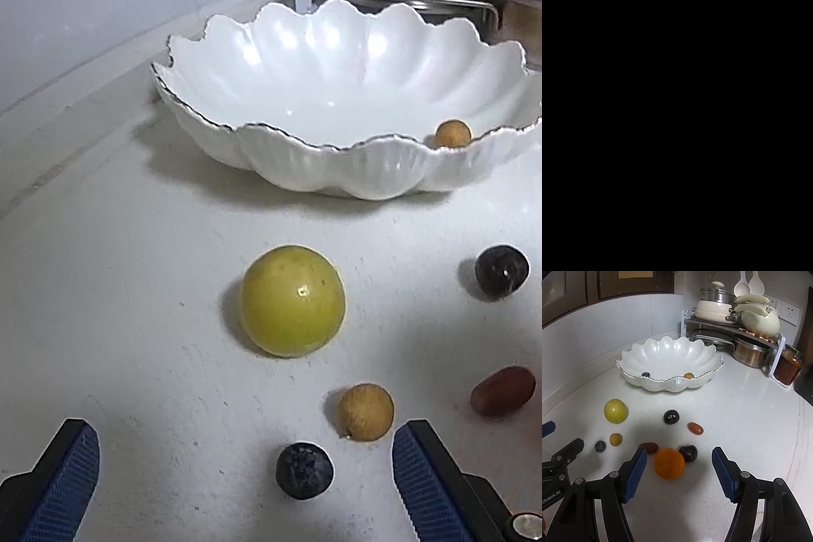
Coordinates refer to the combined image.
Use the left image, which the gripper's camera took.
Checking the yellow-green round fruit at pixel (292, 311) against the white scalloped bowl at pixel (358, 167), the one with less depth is the yellow-green round fruit.
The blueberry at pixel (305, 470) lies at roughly 175 mm from the camera.
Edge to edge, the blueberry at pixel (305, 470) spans 22 mm.
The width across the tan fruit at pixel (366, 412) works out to 23 mm.
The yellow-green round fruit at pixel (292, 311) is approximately 46 mm in width.
